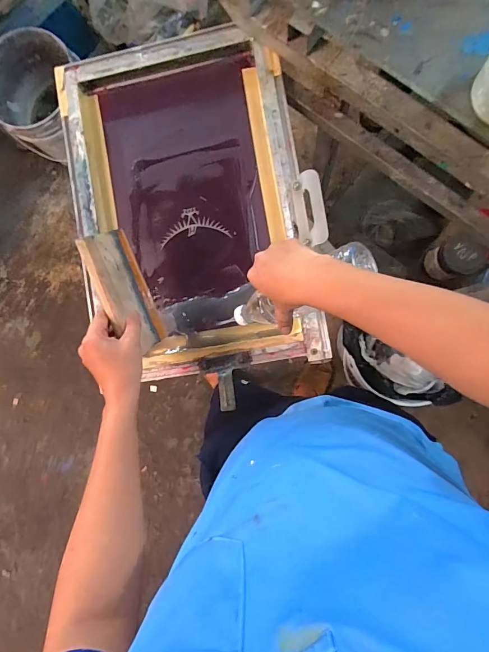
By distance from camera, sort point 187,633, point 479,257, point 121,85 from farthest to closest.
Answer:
1. point 479,257
2. point 121,85
3. point 187,633

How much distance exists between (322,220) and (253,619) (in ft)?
1.69

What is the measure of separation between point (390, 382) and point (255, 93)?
738 millimetres

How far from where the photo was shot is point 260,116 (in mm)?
643

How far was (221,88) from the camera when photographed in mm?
658

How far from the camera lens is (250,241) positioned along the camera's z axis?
2.124 feet

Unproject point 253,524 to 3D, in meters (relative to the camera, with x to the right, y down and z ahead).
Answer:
(0.007, 0.153, 0.290)

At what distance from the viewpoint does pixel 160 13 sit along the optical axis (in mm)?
1197

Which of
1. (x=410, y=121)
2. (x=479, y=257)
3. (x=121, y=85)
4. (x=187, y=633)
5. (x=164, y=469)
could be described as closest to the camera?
(x=187, y=633)

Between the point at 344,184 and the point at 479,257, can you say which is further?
the point at 344,184

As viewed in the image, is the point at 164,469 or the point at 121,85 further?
the point at 164,469

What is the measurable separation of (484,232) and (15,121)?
53.36 inches

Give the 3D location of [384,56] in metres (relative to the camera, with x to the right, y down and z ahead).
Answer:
(0.192, -0.367, 0.512)

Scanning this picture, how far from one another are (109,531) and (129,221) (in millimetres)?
499

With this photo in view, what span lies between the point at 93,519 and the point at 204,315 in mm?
348

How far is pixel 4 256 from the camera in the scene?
4.743 feet

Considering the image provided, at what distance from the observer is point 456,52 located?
509 mm

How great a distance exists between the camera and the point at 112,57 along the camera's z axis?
649 mm

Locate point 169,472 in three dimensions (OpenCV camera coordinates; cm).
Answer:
(-27.3, 53.0, 135.7)

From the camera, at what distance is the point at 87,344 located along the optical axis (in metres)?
0.47

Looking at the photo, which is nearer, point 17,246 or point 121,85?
point 121,85

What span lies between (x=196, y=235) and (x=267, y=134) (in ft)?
0.68

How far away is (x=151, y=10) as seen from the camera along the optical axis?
118.0 centimetres
